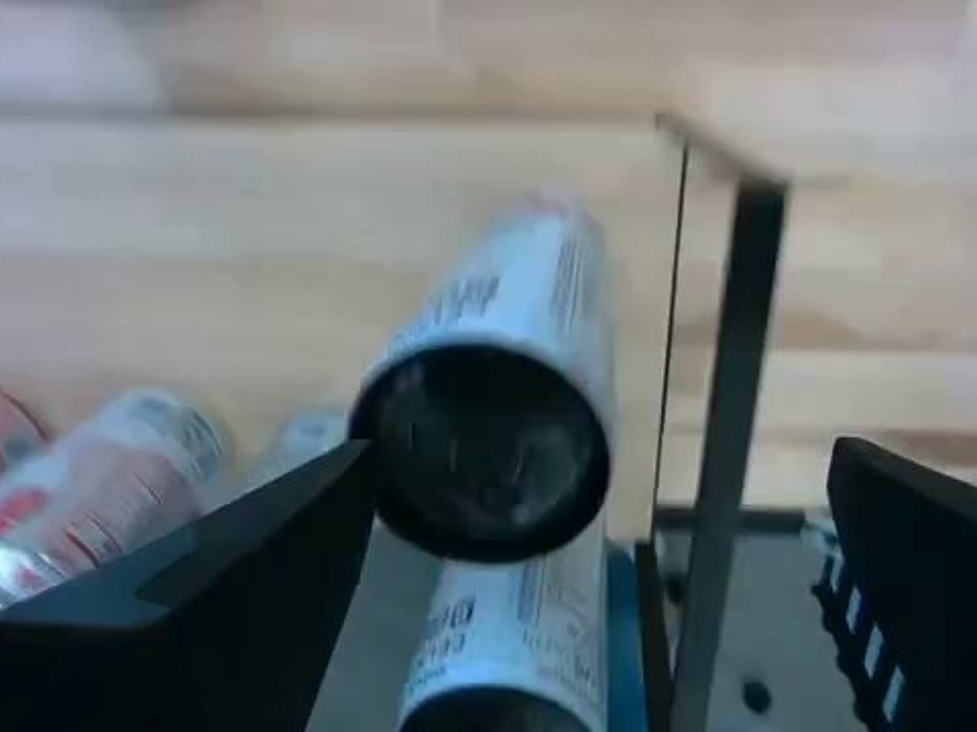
For the gripper to line up with the silver-and-red can at [96, 497], what vertical move in the tool frame is needed?
A: 8 cm up
B: 8 cm down
=> B
How far is the silver-and-red can at [96, 497] displaced sideways from the gripper fingers?
A: 18 cm to the left
B: 18 cm to the right
=> A
find the forward offset of the silver-and-red can at [96, 497] from the fingertips along the gripper's pointing direction
A: 25 cm
B: 12 cm
=> B
how far is the silver can at [485, 399] in front of gripper along the direction its pointing
A: 4 cm
B: 9 cm
=> A
Is the silver can at [485, 399] positioned to the left or right of the gripper in this frame?
A: left
B: right
=> A
